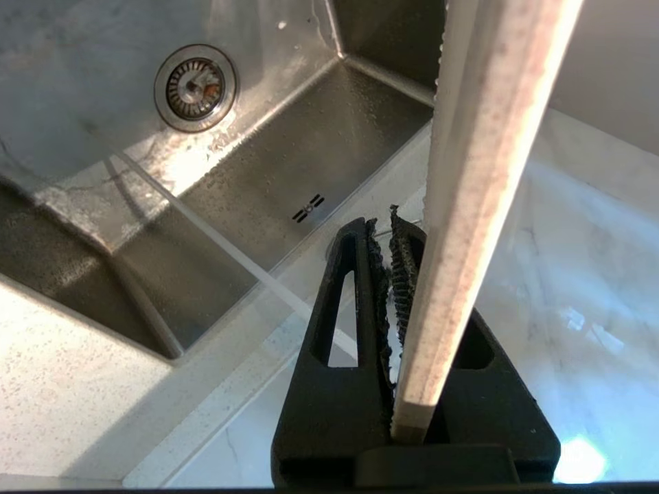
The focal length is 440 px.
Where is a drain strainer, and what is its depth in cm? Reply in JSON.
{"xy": [195, 81], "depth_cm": 57.7}
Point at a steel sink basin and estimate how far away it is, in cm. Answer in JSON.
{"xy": [28, 74], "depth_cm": 44.5}
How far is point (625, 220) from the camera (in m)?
0.67
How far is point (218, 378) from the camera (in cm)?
59.7
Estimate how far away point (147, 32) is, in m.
0.50
